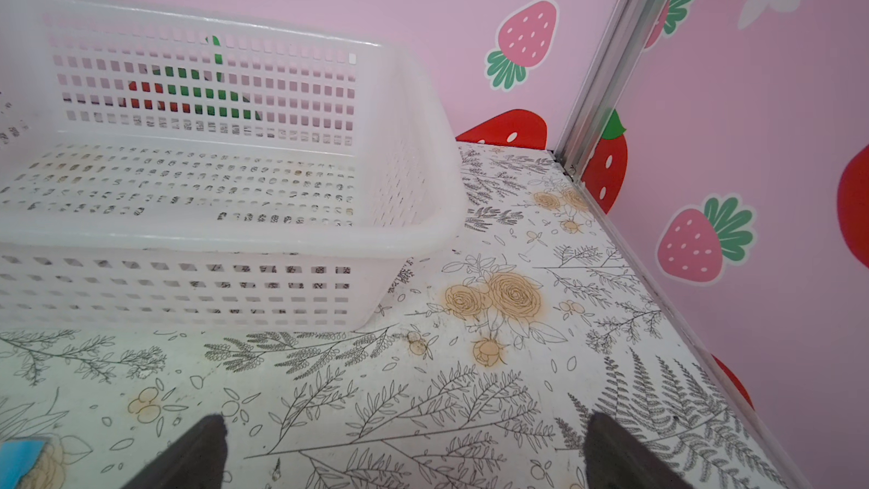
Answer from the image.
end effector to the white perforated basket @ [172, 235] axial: 5 cm
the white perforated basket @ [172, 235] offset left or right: left 8 cm
